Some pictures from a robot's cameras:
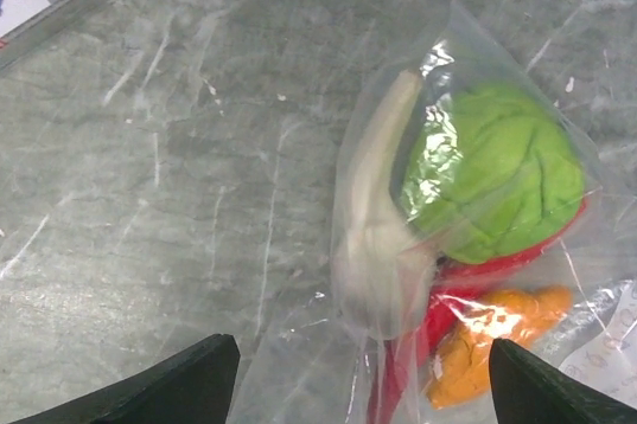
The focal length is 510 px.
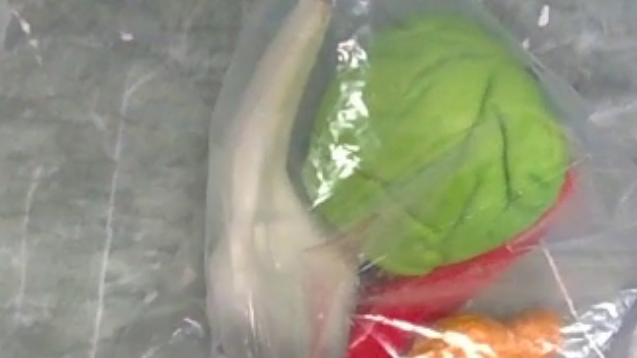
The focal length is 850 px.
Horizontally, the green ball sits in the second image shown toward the right.
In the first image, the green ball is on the right.
